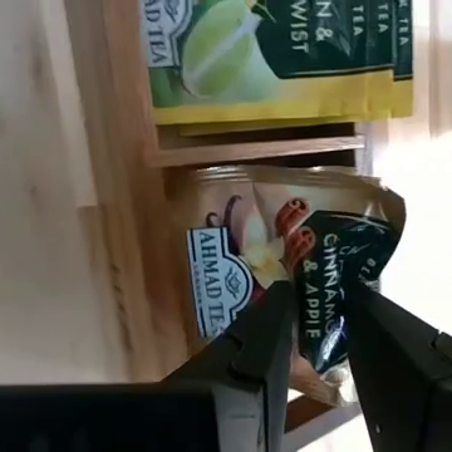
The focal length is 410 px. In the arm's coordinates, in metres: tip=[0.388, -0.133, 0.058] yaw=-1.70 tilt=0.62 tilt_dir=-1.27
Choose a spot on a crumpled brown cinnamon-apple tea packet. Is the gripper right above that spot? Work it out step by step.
Crumpled brown cinnamon-apple tea packet: at (334, 271)
Where the gripper would land: (225, 256)
Error right in the picture ≈ -0.004 m
Error up in the picture ≈ 0.009 m (as if seen from straight overhead; perspective puts the point's pixel below the landing spot)
Picture right, in the arm's axes = (cos(yaw), sin(yaw)) = (cos(-1.70), sin(-1.70)) = (-0.129, -0.992)
Picture up, in the arm's axes = (-sin(yaw), cos(yaw)) = (0.992, -0.129)
Move = error right × picture right + error up × picture up = -0.004 × (-0.129, -0.992) + 0.009 × (0.992, -0.129) = (0.009, 0.003) m
Target = tip + move = (0.388, -0.133) + (0.009, 0.003) = (0.397, -0.130) m
Distance to move = √(0.009² + 0.003²) = 0.009 m
Lined up (within 0.02 m)? 0.009 < 0.02, so yes
